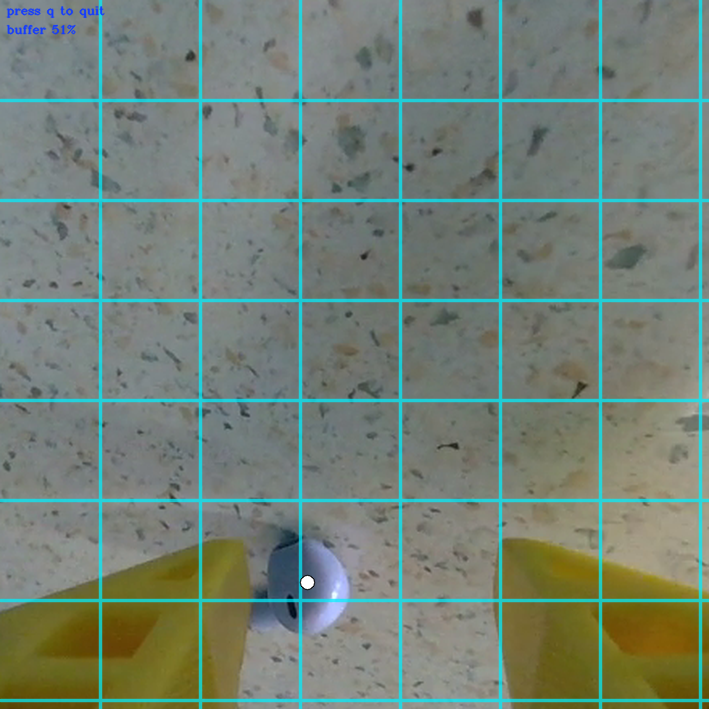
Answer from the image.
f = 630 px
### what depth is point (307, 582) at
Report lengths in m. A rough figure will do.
0.11 metres

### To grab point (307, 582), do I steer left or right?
left

